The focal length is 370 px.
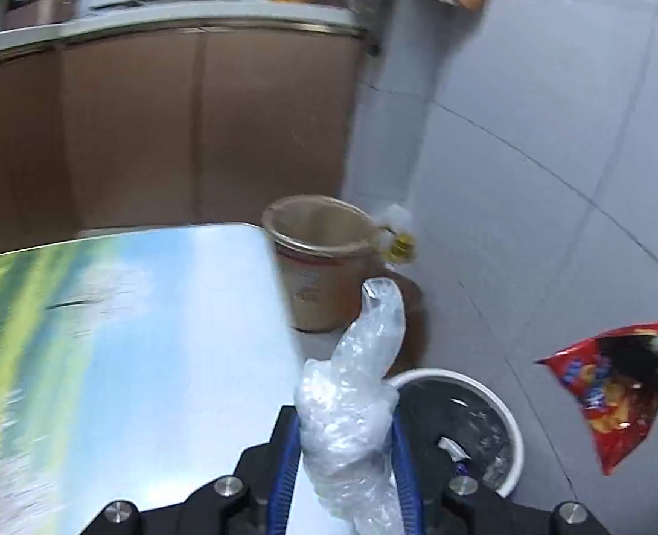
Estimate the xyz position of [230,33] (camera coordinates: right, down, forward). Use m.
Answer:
(-0.271, -0.650, 0.847)

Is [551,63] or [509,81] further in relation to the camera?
[509,81]

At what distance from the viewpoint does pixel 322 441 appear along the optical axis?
0.322 feet

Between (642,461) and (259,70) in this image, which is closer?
(642,461)

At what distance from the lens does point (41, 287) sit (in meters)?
0.330

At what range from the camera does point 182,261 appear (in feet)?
1.299

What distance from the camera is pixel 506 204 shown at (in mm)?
584

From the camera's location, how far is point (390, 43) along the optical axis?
77.3cm

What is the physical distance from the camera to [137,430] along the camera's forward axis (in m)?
0.227

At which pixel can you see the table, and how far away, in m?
[111, 347], 0.285 m

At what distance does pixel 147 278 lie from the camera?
1.194 ft

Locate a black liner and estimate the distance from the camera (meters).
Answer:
(479, 432), 0.545 meters

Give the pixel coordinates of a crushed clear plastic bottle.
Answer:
(352, 395)

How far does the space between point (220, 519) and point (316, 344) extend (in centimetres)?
88.7

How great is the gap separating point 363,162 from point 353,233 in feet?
0.647

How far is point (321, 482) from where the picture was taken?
99mm

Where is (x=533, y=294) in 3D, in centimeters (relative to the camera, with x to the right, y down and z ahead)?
(31.3, 3.4, 50.8)

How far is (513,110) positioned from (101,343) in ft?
2.235

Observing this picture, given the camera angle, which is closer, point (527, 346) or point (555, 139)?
point (555, 139)

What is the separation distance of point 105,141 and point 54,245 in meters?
0.733

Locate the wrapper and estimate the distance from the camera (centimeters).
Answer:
(618, 389), 14.9 centimeters
